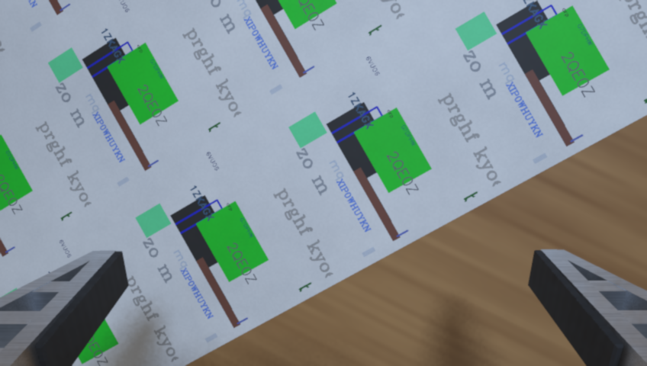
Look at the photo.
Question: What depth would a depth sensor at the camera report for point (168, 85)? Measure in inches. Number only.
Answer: 6.4

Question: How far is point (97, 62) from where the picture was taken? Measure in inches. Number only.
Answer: 6.5

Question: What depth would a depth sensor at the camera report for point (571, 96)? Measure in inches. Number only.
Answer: 5.9

